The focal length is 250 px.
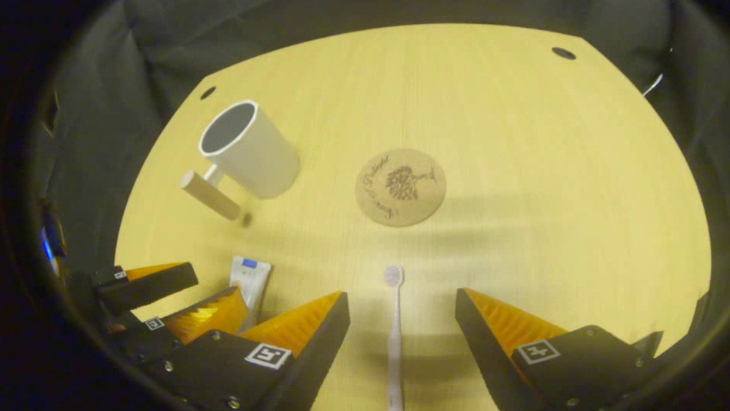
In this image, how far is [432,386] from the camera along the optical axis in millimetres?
159

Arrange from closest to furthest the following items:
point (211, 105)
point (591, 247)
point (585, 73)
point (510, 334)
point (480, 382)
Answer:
point (510, 334), point (480, 382), point (591, 247), point (585, 73), point (211, 105)

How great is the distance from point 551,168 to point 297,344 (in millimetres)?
294

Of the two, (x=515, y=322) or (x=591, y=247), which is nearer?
(x=515, y=322)

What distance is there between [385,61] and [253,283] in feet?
1.49

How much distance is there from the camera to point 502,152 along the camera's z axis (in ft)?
0.82

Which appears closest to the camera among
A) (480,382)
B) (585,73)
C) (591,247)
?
(480,382)

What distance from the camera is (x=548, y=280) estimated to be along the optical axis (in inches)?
6.97

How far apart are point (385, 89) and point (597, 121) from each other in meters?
0.33

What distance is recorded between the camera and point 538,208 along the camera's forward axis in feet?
0.69

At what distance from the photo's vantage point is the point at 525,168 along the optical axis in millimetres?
233

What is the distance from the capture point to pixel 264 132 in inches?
8.85

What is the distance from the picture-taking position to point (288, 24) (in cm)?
50.9

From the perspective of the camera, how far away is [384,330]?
0.20m

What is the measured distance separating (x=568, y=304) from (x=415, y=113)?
12.33 inches

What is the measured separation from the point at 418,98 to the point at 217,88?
610 millimetres

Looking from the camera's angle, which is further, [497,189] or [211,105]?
[211,105]

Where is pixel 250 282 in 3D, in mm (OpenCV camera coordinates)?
(-117, 85, 225)

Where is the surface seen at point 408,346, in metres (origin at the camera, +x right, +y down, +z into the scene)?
(0.034, 0.138, 0.184)

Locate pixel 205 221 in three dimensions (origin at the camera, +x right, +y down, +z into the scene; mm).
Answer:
(-231, 25, 313)

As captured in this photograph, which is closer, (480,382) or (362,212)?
(480,382)

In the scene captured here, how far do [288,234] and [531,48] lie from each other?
567 mm

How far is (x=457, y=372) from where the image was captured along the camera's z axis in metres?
0.16
